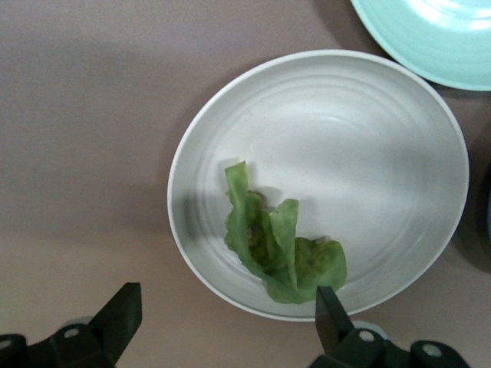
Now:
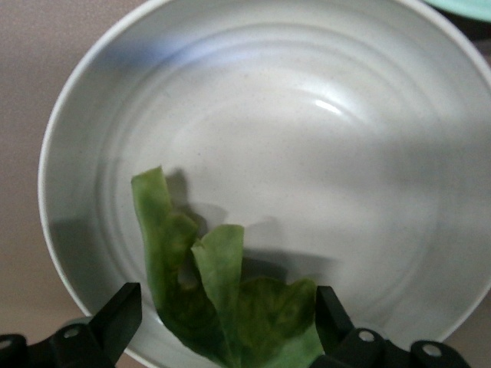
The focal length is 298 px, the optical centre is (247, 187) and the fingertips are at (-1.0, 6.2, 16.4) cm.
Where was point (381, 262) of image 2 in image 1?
[380, 229]
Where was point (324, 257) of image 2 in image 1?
[344, 225]
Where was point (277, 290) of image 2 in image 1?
[312, 246]
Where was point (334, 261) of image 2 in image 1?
[350, 227]
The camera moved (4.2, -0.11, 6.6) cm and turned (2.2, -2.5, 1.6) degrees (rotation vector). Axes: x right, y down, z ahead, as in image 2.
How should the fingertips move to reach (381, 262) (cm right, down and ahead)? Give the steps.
Same point in image 1: (380, 229)
Lens distortion: small
Without the rotation = (380, 229) rotated by (-2.2, 2.5, -1.6) degrees = (398, 238)
Disparity in y = 238 - 262 = -24 px
Pixels from centre = 238 - 187 = 51 px
Depth = (focal length * move down - pixels from centre * move ahead) / disparity = (298 * (-0.11) - 51 * 6.6) / (-24) = (-32.78 - 336.6) / (-24) = -369.38 / (-24) = 15.4 cm
Right of the camera = (x - centre x) * depth / focal length = (381 - 247) * 15.4 / 298 = 6.9 cm
Down from the camera = (y - centre y) * depth / focal length = (262 - 187) * 15.4 / 298 = 3.9 cm
Offset = (right, down, depth) - fingertips = (6.9, 3.9, 15.4) - (-1.0, 6.2, 16.4) = (7.9, -2.3, -1.0) cm
Between the fingers? no
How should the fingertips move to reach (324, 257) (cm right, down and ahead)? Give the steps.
Same point in image 1: (344, 225)
Lens distortion: small
Without the rotation = (344, 225) rotated by (-2.2, 2.5, -1.6) degrees = (360, 234)
Disparity in x = 360 - 324 = 36 px
Pixels from centre = 360 - 247 = 113 px
Depth = (focal length * move right - pixels from centre * move ahead) / disparity = (298 * 4.2 - 113 * 6.6) / 36 = (1251.6 - 745.8) / 36 = 505.8 / 36 = 14.1 cm
Right of the camera = (x - centre x) * depth / focal length = (324 - 247) * 14.1 / 298 = 3.6 cm
Down from the camera = (y - centre y) * depth / focal length = (257 - 187) * 14.1 / 298 = 3.3 cm
Offset = (right, down, depth) - fingertips = (3.6, 3.3, 14.1) - (-1.0, 6.2, 16.4) = (4.6, -2.9, -2.3) cm
Between the fingers? no
